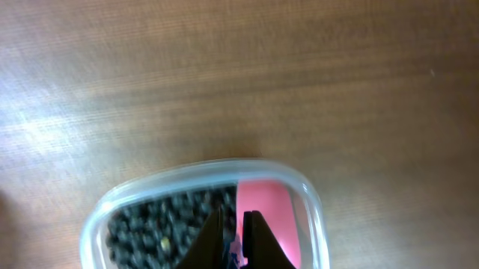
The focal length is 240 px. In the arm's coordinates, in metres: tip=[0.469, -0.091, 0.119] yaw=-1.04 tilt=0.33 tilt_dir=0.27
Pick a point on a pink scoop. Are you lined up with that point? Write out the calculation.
Pink scoop: pixel (263, 194)
Where the gripper would land: (229, 179)
Offset right in the picture ≈ 0.023 m
Offset up in the picture ≈ -0.014 m
Picture right, in the arm's axes = (cos(yaw), sin(yaw)) = (cos(-1.04), sin(-1.04)) = (0.506, -0.862)
Picture up, in the arm's axes = (-sin(yaw), cos(yaw)) = (0.862, 0.506)
Move = offset right × picture right + offset up × picture up = 0.023 × (0.506, -0.862) + (-0.014) × (0.862, 0.506) = (0.000, -0.027) m
New position = tip + move = (0.469, -0.091) + (0.000, -0.027) = (0.469, -0.118) m
Length of the move = √(0.000² + (-0.027)²) = 0.027 m
Lined up (within 0.02 m)? 0.027 ≥ 0.02, so no
